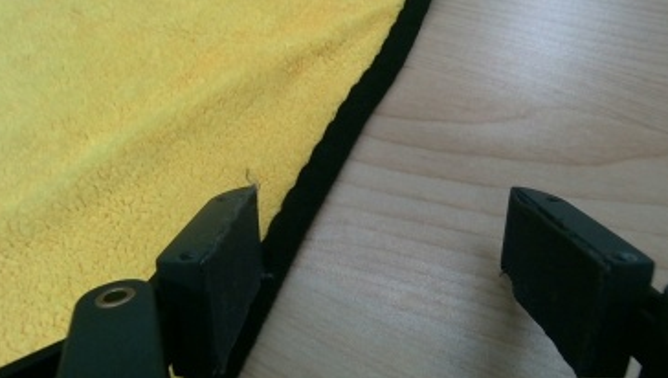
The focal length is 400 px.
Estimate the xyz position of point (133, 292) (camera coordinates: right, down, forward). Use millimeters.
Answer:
(-33, 17, 66)

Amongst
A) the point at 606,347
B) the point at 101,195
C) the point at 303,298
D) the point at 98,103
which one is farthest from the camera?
the point at 98,103

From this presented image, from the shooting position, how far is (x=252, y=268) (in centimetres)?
8.6

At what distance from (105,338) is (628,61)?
179 millimetres

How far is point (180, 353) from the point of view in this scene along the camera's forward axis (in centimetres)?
6.7

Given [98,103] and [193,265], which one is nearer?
[193,265]

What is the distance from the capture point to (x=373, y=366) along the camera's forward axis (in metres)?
0.098

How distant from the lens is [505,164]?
0.125 meters

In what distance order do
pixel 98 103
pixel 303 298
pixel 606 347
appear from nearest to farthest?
1. pixel 606 347
2. pixel 303 298
3. pixel 98 103

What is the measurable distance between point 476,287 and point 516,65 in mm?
88

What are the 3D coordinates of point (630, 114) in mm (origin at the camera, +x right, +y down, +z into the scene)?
(101, -25, 131)

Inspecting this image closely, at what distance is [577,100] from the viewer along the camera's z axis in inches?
5.34

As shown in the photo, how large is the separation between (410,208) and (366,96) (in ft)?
0.154

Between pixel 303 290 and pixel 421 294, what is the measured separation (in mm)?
32

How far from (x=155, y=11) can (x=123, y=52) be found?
26mm

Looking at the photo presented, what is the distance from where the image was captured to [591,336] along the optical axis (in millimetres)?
63

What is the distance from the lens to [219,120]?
0.141 metres

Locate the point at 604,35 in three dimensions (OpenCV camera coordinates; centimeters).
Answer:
(10.6, -6.0, 15.1)

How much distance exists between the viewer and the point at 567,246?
0.223ft

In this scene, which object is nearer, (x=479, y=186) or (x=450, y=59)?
(x=479, y=186)

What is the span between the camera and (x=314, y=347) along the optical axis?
10.1 cm

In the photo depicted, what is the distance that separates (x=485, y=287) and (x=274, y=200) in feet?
0.215

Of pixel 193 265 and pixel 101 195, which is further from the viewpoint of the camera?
pixel 101 195
